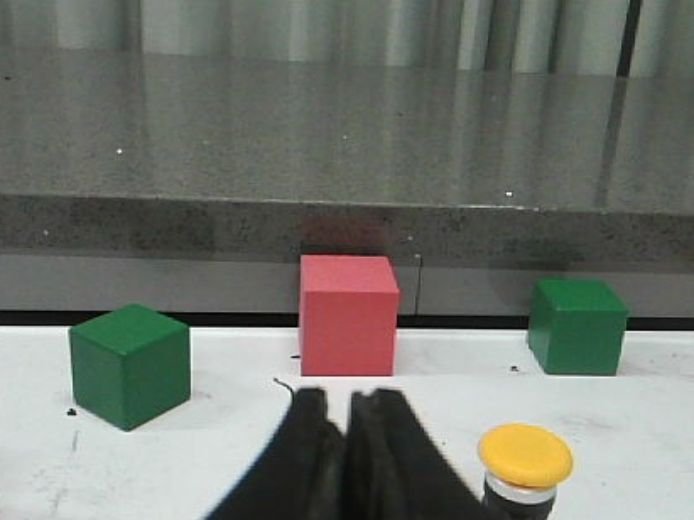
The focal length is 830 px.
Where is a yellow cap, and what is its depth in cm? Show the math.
Pixel: (527, 456)
Opposite edges: (480, 446), (571, 464)
Span in pixels = √((571 - 480)² + (464 - 446)²) = 93 px
True span ≈ 3.5 cm
Distance = focal length × true span / span in pixels = 830 × 3.5 / 93 = 31.2 cm
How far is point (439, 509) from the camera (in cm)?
8.7
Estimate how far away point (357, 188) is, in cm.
58.6
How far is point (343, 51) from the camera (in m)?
1.06
